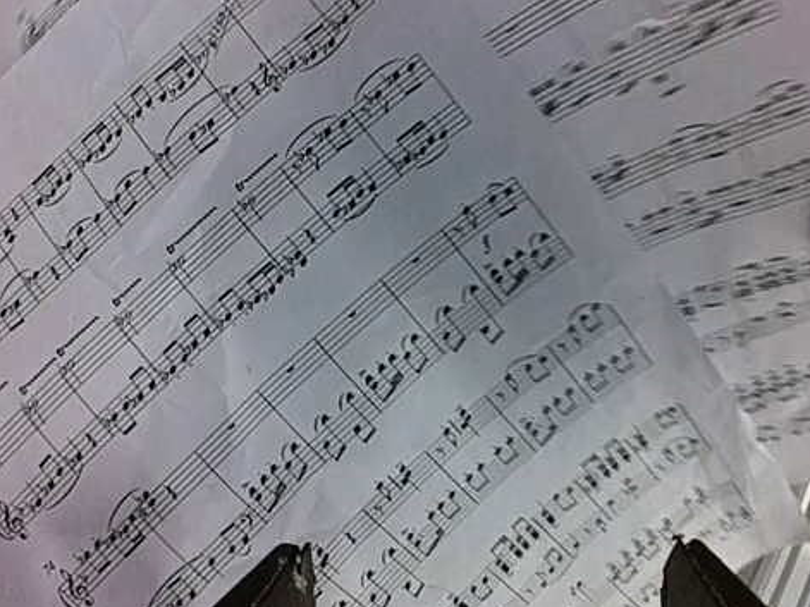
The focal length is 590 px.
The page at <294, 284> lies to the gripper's left.
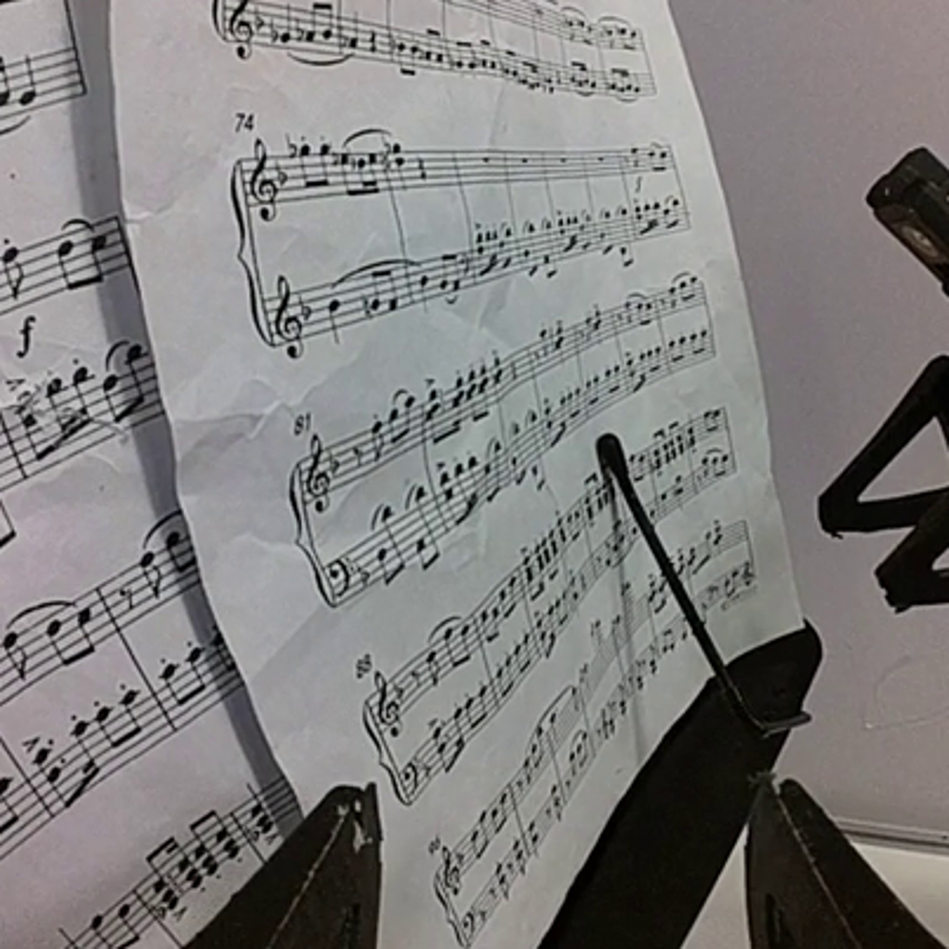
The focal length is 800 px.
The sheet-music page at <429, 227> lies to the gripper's left.
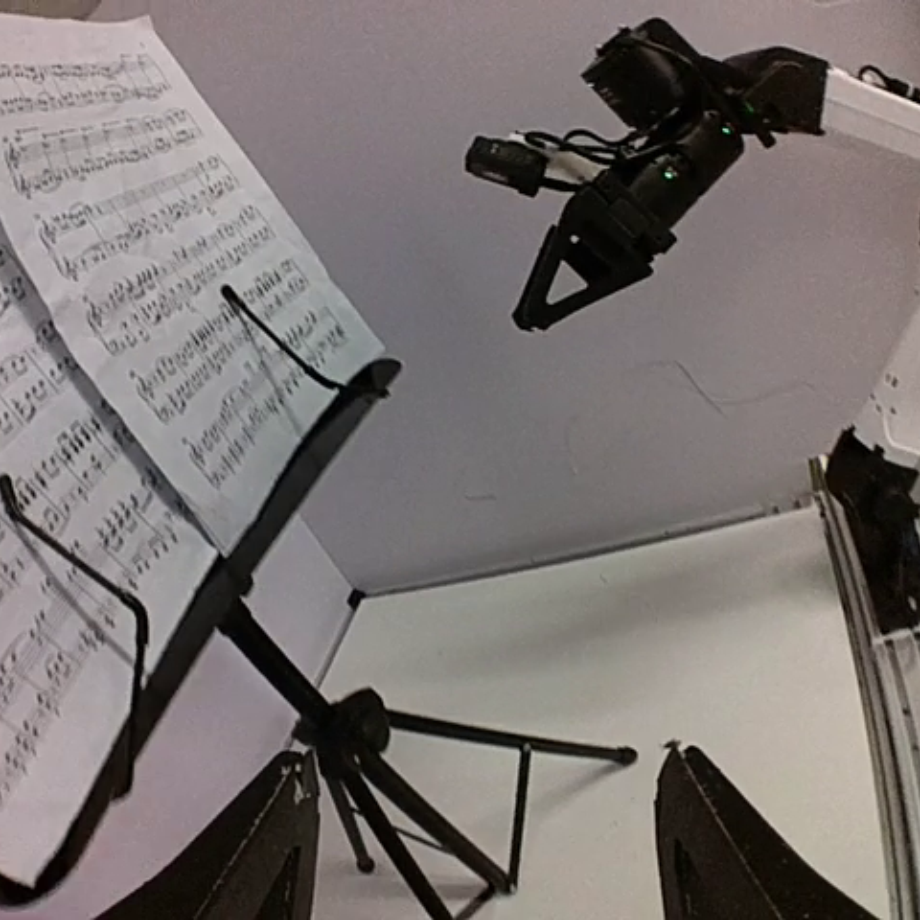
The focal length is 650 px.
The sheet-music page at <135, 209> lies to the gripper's left.
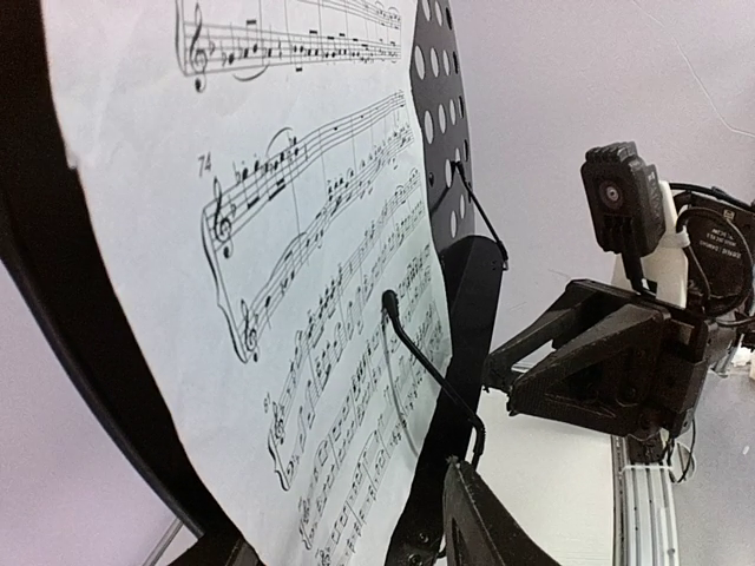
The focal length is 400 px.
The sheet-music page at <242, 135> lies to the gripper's left.
